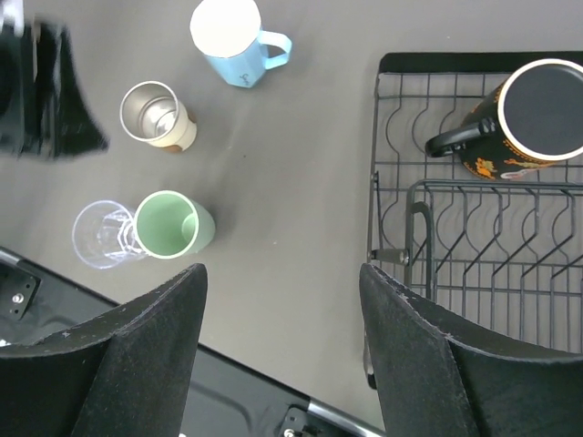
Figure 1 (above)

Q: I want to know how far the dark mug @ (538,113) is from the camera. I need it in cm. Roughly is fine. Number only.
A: 35
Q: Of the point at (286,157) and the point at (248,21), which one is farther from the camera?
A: point at (286,157)
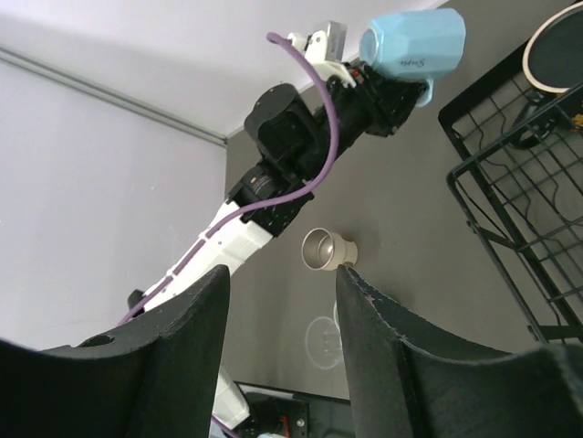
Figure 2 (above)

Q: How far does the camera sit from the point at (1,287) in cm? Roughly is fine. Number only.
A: 73
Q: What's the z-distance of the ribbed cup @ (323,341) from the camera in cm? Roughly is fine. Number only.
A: 71
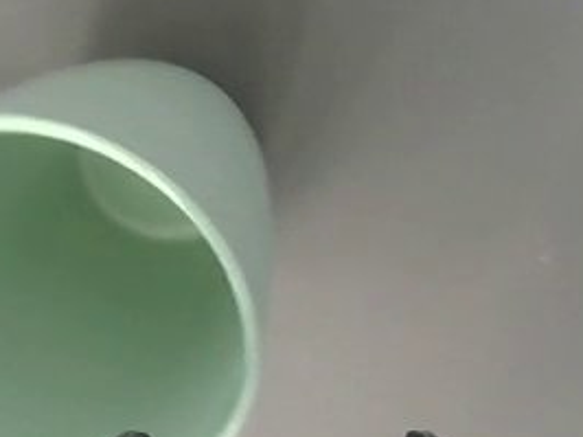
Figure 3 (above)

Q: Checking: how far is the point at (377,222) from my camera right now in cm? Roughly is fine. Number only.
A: 25
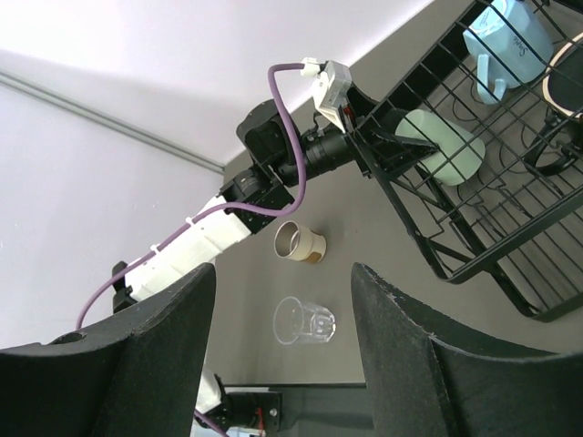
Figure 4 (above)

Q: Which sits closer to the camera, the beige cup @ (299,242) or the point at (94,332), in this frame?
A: point at (94,332)
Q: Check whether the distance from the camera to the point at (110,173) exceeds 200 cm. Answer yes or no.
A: no
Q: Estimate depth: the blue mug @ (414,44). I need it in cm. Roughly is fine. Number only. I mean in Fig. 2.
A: 41
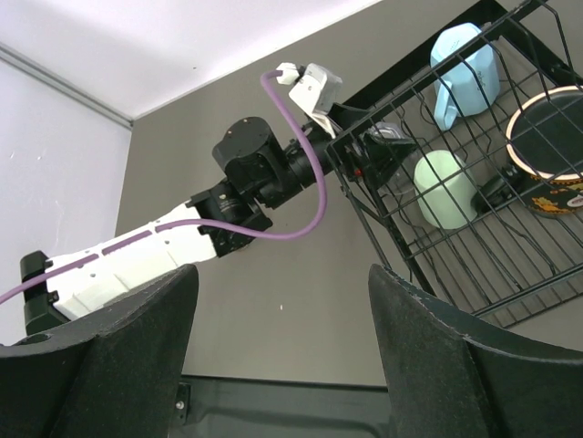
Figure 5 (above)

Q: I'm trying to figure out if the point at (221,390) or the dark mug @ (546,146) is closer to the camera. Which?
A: dark mug @ (546,146)
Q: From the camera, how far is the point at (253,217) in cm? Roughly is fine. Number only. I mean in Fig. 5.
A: 43
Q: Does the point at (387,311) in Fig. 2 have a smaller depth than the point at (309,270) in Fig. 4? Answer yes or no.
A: yes
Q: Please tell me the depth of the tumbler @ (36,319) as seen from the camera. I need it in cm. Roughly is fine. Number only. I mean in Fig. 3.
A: 20
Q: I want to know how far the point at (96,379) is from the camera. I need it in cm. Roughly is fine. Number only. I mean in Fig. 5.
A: 7
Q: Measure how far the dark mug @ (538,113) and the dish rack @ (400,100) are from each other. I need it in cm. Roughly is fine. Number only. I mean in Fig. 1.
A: 17
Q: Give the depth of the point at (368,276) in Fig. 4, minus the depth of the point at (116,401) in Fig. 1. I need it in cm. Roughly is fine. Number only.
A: 5
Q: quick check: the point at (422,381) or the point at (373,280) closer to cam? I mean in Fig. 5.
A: point at (422,381)
